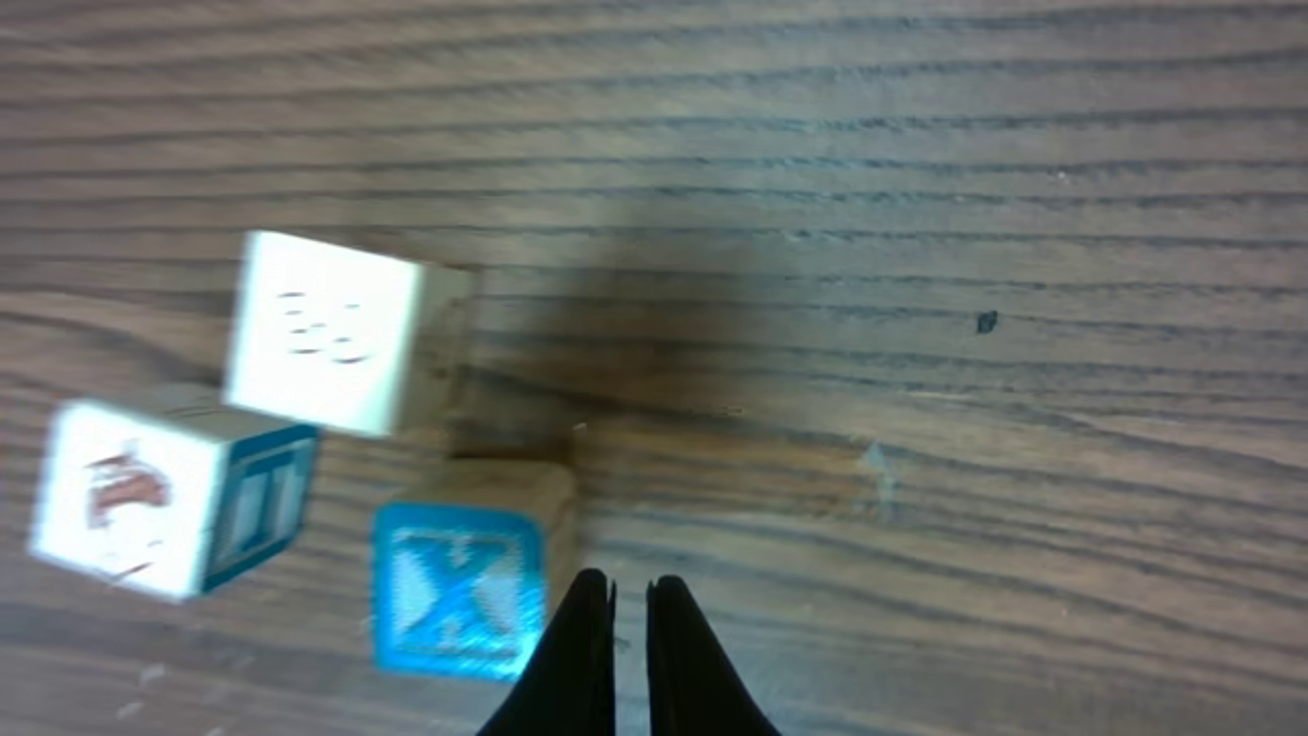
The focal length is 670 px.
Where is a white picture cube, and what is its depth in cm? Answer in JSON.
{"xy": [352, 315], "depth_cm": 11.0}
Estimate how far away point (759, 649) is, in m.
0.14
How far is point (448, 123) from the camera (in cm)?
13.6
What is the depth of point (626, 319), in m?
0.14
